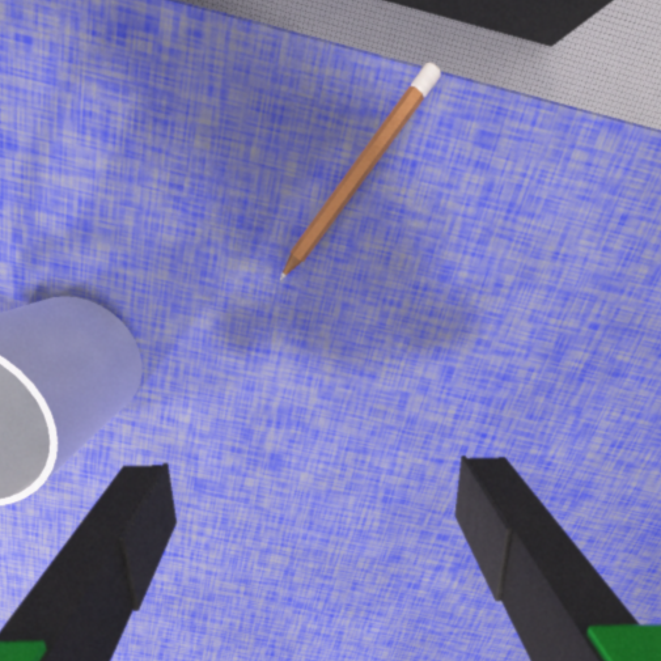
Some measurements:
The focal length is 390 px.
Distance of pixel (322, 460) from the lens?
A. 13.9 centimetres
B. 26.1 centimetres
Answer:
B. 26.1 centimetres
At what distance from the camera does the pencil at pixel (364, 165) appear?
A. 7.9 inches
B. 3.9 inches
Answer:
A. 7.9 inches
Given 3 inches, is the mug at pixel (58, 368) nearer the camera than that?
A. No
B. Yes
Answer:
A. No
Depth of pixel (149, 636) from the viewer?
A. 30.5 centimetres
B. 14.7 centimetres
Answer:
A. 30.5 centimetres
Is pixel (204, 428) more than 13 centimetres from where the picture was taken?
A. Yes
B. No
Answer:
A. Yes
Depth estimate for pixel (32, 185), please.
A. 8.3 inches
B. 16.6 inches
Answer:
A. 8.3 inches
